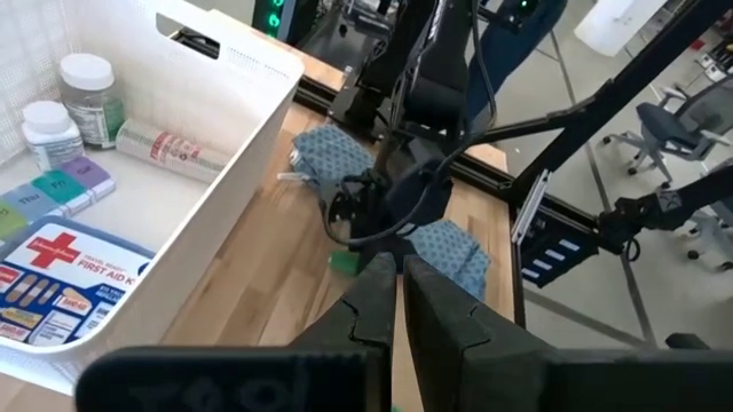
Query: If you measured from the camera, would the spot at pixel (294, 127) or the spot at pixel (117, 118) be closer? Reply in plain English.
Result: Should be the spot at pixel (117, 118).
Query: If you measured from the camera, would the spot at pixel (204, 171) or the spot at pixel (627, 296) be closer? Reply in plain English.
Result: Should be the spot at pixel (204, 171).
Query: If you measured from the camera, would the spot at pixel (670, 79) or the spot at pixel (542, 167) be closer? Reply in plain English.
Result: Should be the spot at pixel (542, 167).
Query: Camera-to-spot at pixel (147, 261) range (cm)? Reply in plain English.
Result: 39.7 centimeters or so.
